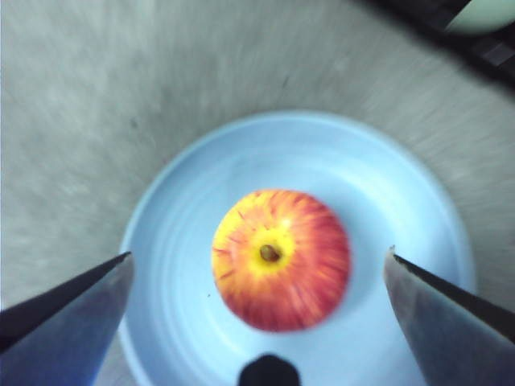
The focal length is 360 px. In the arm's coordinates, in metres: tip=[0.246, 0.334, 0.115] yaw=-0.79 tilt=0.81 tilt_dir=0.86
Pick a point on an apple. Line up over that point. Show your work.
Apple: pixel (282, 260)
Where the gripper would land: (269, 282)
Offset right in the image ≈ 0.006 m
Offset up in the image ≈ 0.010 m
Image right, in the arm's axes = (cos(yaw), sin(yaw)) = (cos(-0.79), sin(-0.79)) = (0.704, -0.710)
Image up, in the arm's axes = (-sin(yaw), cos(yaw)) = (0.710, 0.704)
Move = offset right × image right + offset up × image up = 0.006 × (0.704, -0.710) + 0.010 × (0.710, 0.704) = (0.011, 0.003) m
New position = tip + move = (0.246, 0.334) + (0.011, 0.003) = (0.257, 0.337) m
Distance to move = √(0.011² + 0.003²) = 0.011 m
Already lined up (within 0.02 m)? 0.011 < 0.02, so yes
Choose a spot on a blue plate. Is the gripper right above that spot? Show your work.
Blue plate: pixel (183, 338)
Where the gripper would land: (269, 282)
Offset right in the image ≈ -0.056 m
Offset up in the image ≈ -0.021 m
Image right, in the arm's axes = (cos(yaw), sin(yaw)) = (cos(-0.79), sin(-0.79)) = (0.704, -0.710)
Image up, in the arm's axes = (-sin(yaw), cos(yaw)) = (0.710, 0.704)
Move = offset right × image right + offset up × image up = -0.056 × (0.704, -0.710) + (-0.021) × (0.710, 0.704) = (-0.054, 0.025) m
New position = tip + move = (0.246, 0.334) + (-0.054, 0.025) = (0.192, 0.359) m
Distance to move = √((-0.054)² + 0.025²) = 0.060 m
Lined up (within 0.02 m)? 0.060 ≥ 0.02, so no
